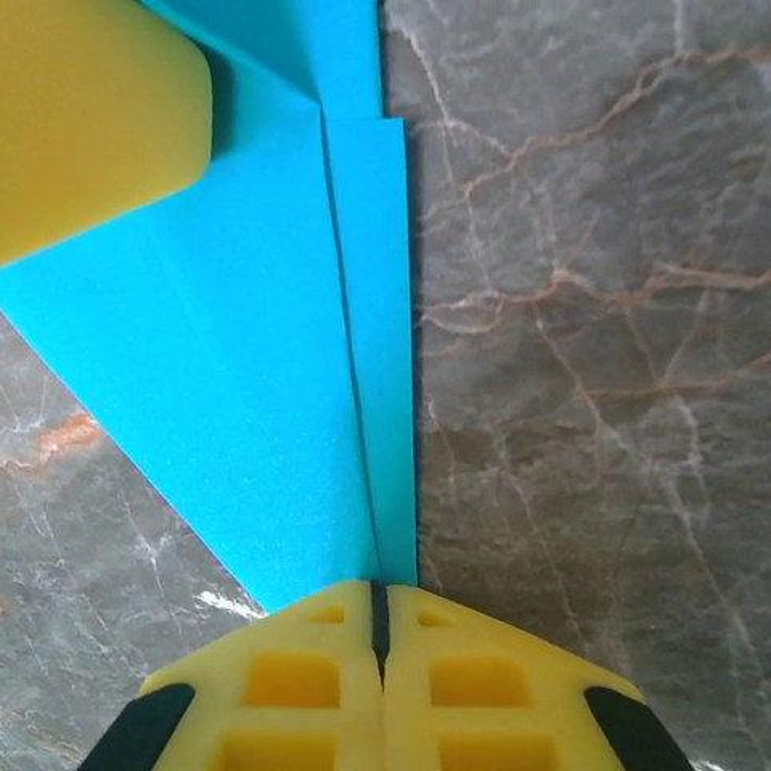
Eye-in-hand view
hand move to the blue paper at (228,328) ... left 0.023 m, up 0.041 m and forward 0.014 m
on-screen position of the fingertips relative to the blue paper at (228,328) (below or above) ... below
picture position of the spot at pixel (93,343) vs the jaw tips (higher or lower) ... higher
